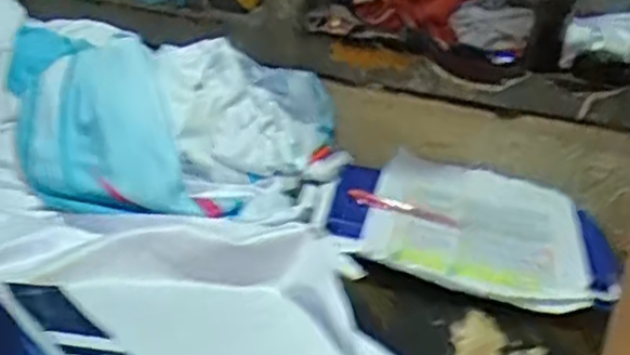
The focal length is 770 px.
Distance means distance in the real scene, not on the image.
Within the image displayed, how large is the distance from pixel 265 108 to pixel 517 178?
31.7cm

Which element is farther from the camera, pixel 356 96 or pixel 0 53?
pixel 356 96

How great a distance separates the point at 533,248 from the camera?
83.3cm

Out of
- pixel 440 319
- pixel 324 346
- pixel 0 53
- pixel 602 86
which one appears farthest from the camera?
pixel 602 86

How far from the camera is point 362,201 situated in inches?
34.48

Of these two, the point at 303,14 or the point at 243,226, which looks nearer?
the point at 243,226

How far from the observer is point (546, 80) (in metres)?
0.904

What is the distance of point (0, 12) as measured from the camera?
0.887 metres

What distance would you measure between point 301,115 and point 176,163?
0.214 m

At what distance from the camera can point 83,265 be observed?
0.669 metres

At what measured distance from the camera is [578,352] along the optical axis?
71.1 centimetres

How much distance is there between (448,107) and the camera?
94.8cm

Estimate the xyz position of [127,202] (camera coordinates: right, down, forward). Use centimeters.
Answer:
(-18.5, 2.5, 74.8)

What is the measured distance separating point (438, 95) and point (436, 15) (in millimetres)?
102

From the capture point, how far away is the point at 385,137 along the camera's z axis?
0.985 meters

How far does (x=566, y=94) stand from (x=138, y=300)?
1.814ft

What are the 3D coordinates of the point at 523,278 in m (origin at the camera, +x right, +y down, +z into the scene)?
(0.197, 0.097, 0.766)

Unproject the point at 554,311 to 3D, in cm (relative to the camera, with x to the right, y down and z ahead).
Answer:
(21.6, 12.2, 73.4)

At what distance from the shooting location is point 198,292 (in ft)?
2.217

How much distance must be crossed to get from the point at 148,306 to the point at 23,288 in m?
0.108

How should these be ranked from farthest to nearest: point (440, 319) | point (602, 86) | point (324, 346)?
1. point (602, 86)
2. point (440, 319)
3. point (324, 346)

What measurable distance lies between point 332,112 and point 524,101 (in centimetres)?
22.5

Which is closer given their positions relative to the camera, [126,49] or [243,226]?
[243,226]
